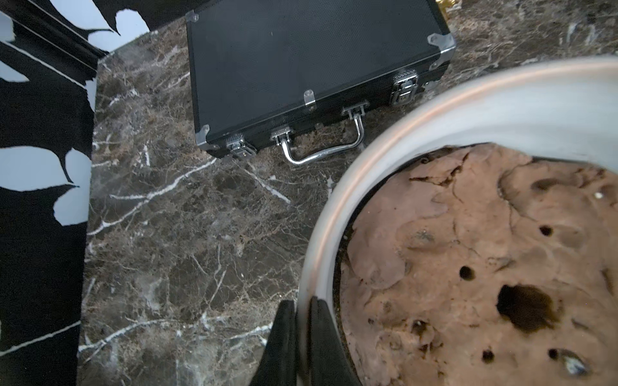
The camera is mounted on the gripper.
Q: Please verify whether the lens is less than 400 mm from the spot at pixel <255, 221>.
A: Yes
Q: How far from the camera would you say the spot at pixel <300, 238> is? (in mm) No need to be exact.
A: 269 mm
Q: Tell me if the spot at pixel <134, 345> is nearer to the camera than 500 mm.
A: Yes
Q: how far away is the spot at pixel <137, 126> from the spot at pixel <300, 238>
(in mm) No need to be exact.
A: 348 mm
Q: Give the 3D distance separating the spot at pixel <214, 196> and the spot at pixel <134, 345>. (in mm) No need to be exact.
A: 221 mm
